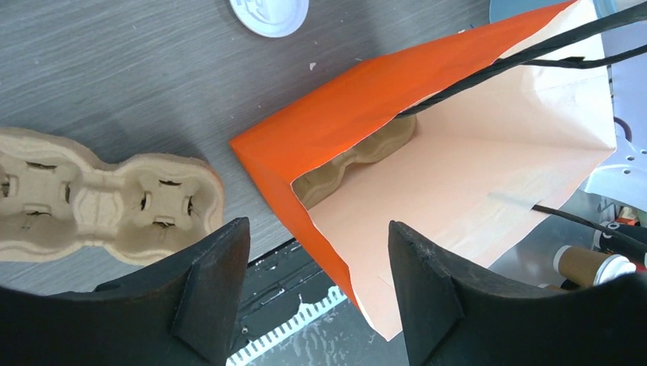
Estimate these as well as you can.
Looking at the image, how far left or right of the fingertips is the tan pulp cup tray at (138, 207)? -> 18.3 centimetres left
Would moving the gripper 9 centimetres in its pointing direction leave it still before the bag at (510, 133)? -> yep
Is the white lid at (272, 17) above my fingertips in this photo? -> yep
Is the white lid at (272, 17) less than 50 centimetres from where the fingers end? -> yep
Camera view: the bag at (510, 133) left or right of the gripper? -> right
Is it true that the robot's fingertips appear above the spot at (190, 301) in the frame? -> yep
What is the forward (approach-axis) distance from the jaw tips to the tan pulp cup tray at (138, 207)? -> 11.1 centimetres
